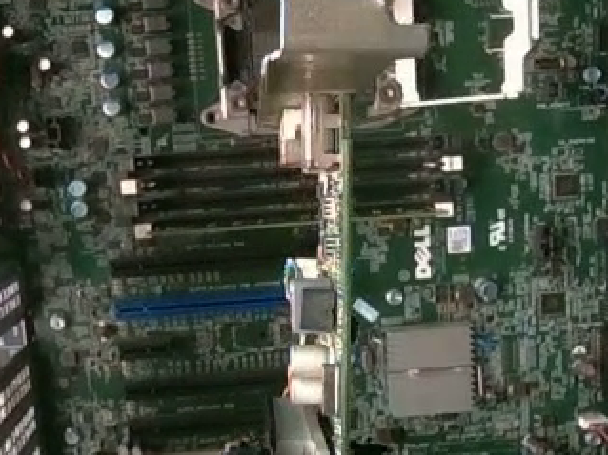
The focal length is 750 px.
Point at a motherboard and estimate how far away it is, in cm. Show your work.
Pixel: (393, 275)
Opposite edges: (19, 191), (606, 171)
Size in the image = sqrt((606 - 19)**2 + (191 - 171)**2) = 587 px
Physical size ~ 28.2 cm
Depth = focal length * physical size / size in the image = 750 * 28.2 / 587 = 36.0 cm
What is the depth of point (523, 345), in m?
0.375
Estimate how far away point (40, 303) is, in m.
0.366
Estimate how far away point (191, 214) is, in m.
0.357
